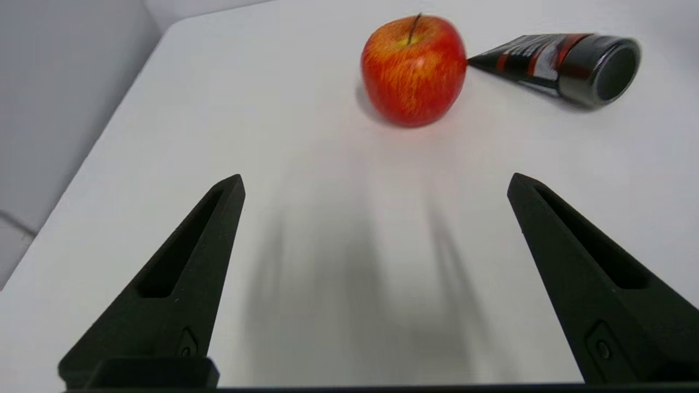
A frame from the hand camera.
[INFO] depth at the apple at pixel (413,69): 245 mm
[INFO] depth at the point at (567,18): 363 mm
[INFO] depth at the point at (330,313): 197 mm
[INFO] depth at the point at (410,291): 198 mm
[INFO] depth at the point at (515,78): 300 mm
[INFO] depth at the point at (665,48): 305 mm
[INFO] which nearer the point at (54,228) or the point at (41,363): The point at (41,363)
